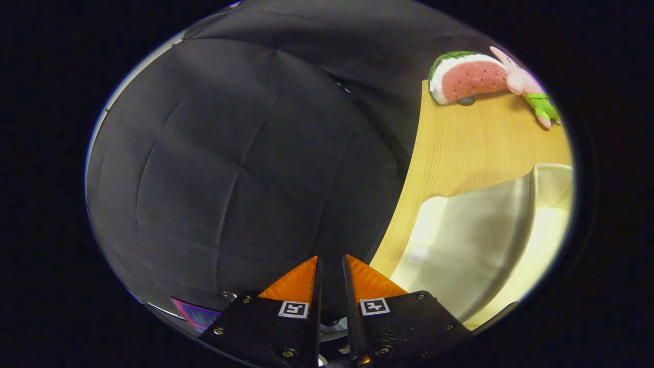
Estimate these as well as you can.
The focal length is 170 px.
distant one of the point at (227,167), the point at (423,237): the point at (227,167)
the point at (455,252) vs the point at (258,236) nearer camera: the point at (455,252)
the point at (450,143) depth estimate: 29.7cm
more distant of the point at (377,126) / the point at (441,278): the point at (377,126)
